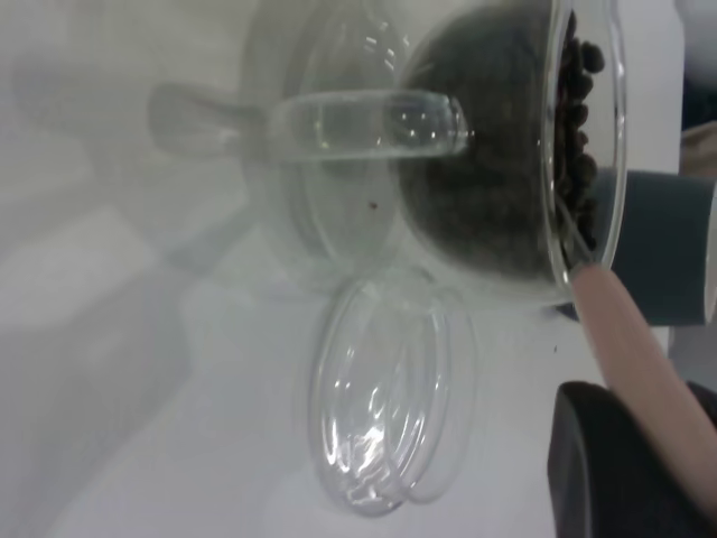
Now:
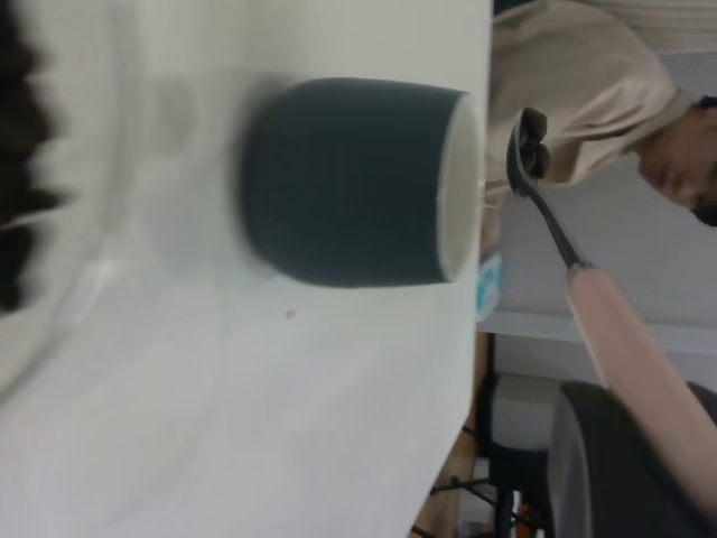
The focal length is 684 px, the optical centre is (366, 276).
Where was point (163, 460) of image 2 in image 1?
[485, 437]
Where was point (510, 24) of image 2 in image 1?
[689, 143]
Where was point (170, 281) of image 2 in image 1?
[499, 307]
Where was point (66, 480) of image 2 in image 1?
[447, 427]
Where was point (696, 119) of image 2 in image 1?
out of view
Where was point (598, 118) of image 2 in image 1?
out of view
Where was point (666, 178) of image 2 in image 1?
out of view
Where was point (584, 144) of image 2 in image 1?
out of view
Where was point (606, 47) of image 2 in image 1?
out of view
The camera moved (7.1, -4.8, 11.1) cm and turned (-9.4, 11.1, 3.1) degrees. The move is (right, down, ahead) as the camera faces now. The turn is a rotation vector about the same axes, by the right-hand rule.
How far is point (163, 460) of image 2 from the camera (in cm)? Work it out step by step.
In image 1: (485, 437)
Lens distortion: small
Without the rotation = (485, 437) rotated by (9.4, -11.1, -3.1) degrees = (355, 317)
Disparity in x = 355 - 163 = 192 px
Pixels from centre = 355 - 366 = -11 px
Depth = (focal length * move right - pixels from centre * move ahead) / disparity = (684 * 7.1 - (-11) * 11.1) / 192 = (4856.4 - (-122.1)) / 192 = 4978.5 / 192 = 25.9 cm
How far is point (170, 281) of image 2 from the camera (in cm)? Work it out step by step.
In image 1: (499, 307)
Lens distortion: small
Without the rotation = (499, 307) rotated by (9.4, -11.1, -3.1) degrees = (363, 191)
Disparity in x = 363 - 170 = 193 px
Pixels from centre = 363 - 366 = -3 px
Depth = (focal length * move right - pixels from centre * move ahead) / disparity = (684 * 7.1 - (-3) * 11.1) / 193 = (4856.4 - (-33.3)) / 193 = 4889.7 / 193 = 25.3 cm
